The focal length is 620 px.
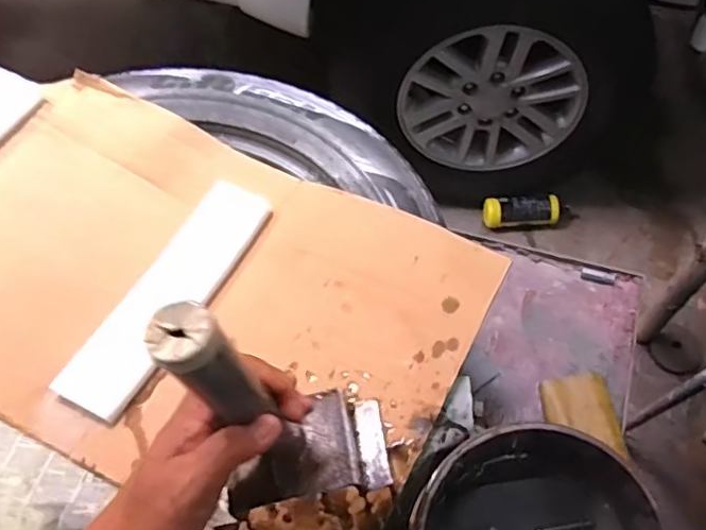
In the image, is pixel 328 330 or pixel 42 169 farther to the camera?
pixel 42 169

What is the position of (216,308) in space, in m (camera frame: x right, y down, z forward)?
(-0.145, 0.049, 0.691)

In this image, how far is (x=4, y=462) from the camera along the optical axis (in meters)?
0.614

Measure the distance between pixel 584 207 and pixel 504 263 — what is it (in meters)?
1.222

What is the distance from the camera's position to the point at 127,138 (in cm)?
80.2

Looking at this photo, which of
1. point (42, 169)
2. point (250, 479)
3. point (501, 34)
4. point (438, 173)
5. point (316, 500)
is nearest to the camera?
point (250, 479)

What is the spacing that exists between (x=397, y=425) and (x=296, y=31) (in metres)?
1.028

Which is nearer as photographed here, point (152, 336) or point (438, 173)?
point (152, 336)

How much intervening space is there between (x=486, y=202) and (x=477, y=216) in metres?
0.066

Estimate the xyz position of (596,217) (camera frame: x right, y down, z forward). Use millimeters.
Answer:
(724, -140, 1782)

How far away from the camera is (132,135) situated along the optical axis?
803 mm

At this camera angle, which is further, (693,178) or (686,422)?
(693,178)

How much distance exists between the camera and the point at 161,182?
0.786 m

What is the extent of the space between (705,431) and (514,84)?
0.979m

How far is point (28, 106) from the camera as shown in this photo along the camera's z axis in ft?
2.626

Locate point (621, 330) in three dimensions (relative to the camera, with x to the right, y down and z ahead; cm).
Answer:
(39.7, 9.7, 87.1)

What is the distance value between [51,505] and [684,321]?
1545 mm

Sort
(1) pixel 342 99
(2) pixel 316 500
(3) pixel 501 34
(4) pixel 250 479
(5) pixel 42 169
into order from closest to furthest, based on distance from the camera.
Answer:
(4) pixel 250 479
(2) pixel 316 500
(5) pixel 42 169
(3) pixel 501 34
(1) pixel 342 99

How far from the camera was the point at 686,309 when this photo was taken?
1604 millimetres

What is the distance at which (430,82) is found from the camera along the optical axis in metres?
1.523

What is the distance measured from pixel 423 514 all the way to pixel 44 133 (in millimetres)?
621

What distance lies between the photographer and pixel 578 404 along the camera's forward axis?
0.800 m

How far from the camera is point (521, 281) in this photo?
92.5 centimetres
